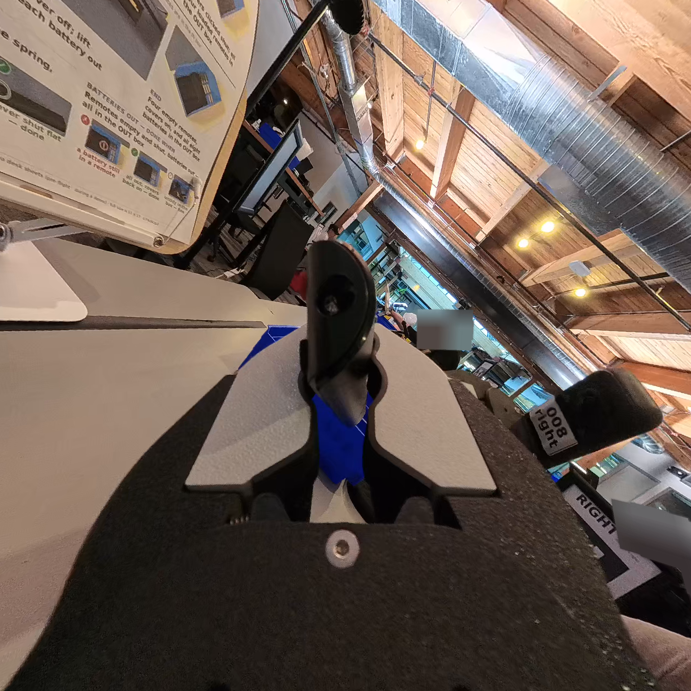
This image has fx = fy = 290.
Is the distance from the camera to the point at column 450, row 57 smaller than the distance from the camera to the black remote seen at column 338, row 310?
Nope
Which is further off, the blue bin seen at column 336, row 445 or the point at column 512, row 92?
The more distant is the point at column 512, row 92.
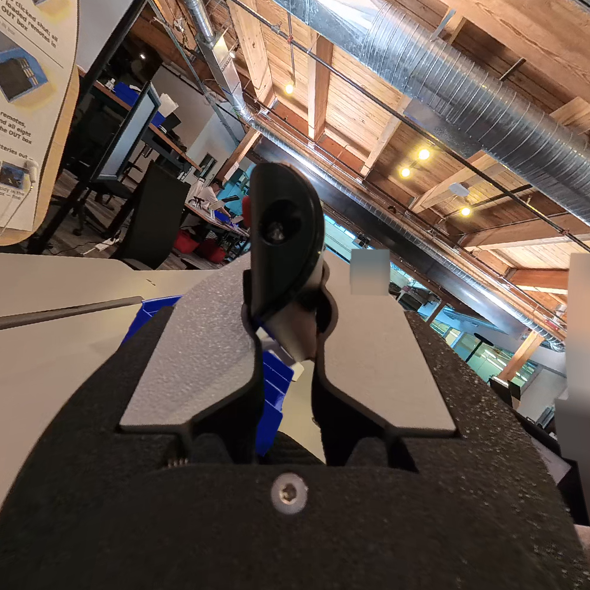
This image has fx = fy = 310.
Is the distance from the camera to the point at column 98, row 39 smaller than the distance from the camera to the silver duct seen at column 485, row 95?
Nope
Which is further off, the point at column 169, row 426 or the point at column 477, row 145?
The more distant is the point at column 477, row 145.
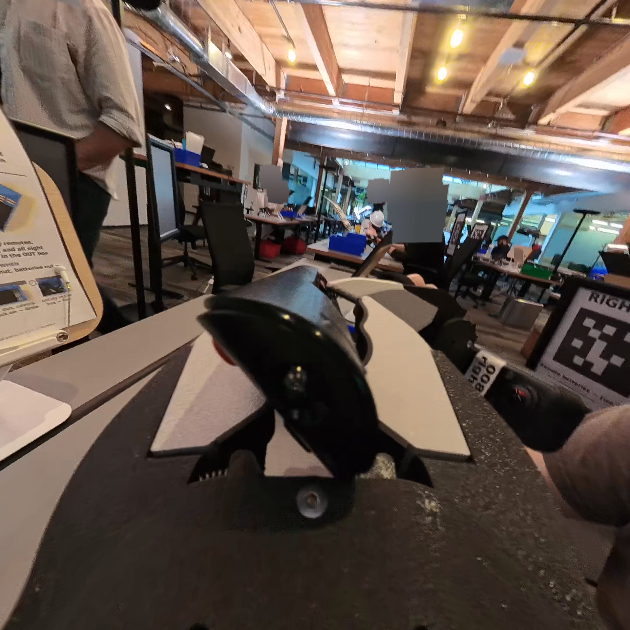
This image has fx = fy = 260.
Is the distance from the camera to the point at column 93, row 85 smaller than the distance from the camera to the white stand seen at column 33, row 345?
Nope
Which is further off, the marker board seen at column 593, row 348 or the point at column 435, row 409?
The more distant is the marker board seen at column 593, row 348.
